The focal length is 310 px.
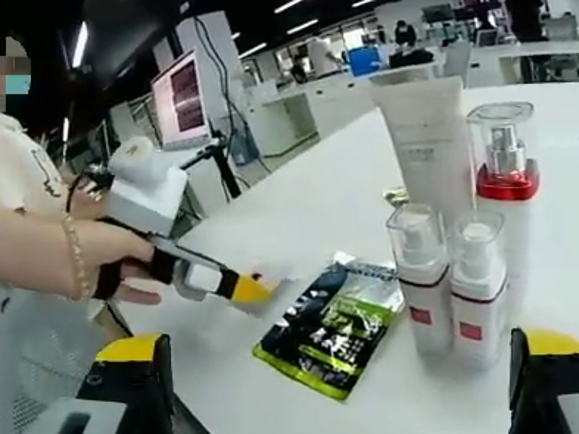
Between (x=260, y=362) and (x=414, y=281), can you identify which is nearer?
(x=414, y=281)

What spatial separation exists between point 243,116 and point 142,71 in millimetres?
2229

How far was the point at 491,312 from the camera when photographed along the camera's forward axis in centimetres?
13.9

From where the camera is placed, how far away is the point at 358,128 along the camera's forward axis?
0.901 metres

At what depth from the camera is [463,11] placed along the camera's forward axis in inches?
139.00

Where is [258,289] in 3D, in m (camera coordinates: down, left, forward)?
(0.073, 0.033, 0.311)

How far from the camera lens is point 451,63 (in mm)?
1789

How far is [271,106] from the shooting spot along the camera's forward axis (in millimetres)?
3742

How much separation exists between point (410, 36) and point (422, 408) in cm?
567.2

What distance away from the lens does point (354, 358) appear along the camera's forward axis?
23.3 centimetres

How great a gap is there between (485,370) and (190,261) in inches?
9.90

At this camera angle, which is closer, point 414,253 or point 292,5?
point 414,253

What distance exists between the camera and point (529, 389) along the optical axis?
0.058 m

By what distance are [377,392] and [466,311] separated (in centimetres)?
9.8

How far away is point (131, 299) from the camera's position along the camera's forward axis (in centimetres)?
27.5

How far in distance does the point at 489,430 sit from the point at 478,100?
0.896m

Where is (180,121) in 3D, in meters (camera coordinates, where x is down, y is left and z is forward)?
(-0.263, 0.316, 0.818)

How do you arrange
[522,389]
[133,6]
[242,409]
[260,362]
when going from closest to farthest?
1. [522,389]
2. [242,409]
3. [260,362]
4. [133,6]

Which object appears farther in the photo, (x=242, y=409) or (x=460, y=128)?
(x=242, y=409)

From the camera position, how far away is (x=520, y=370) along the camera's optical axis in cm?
7.1

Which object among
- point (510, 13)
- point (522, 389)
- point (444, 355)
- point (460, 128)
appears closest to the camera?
point (522, 389)

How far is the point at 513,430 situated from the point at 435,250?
119 millimetres

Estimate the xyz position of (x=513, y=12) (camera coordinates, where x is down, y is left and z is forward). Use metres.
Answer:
(-2.612, -2.725, 2.524)
